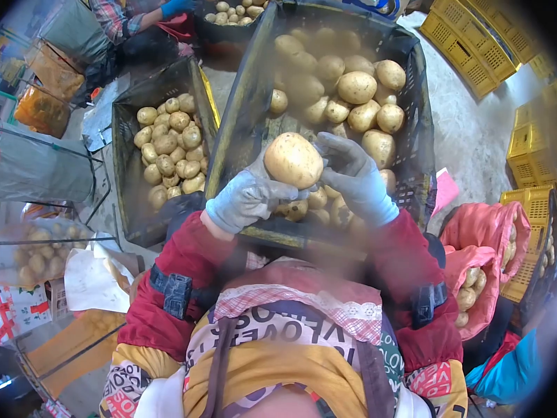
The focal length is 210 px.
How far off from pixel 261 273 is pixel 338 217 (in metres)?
0.231

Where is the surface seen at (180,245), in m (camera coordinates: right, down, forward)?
(-0.139, 0.052, 0.279)

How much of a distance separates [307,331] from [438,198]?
790 mm

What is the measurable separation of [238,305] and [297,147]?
217 millimetres

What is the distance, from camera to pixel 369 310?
0.810 feet

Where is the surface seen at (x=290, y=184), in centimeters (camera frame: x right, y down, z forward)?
(1.6, -3.2, 28.3)

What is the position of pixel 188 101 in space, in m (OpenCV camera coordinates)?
(-0.341, -0.424, 0.701)

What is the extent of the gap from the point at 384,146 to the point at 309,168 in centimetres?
26.5

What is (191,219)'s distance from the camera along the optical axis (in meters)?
0.298

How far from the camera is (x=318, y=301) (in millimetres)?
266

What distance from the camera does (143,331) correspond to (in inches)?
7.59

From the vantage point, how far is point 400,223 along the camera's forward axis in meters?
0.276

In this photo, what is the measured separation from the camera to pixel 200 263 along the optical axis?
290mm

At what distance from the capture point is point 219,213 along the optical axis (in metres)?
0.286

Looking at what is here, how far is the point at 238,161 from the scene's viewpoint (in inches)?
17.21

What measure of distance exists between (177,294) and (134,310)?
0.086m

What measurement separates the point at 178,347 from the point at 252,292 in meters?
0.128

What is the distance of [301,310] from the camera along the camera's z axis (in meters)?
0.249
